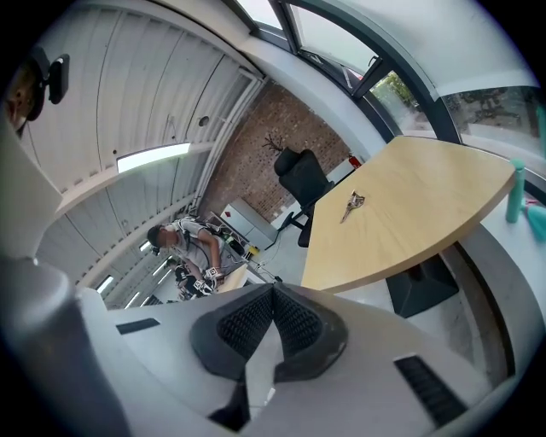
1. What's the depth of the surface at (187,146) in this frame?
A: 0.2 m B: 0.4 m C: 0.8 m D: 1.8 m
D
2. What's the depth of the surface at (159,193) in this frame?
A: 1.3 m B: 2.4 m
B
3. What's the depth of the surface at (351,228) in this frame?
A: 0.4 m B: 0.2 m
A
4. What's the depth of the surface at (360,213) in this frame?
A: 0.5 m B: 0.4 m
B
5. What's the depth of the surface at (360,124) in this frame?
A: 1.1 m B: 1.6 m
A
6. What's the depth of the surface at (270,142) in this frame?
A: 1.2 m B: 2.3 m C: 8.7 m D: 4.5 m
B
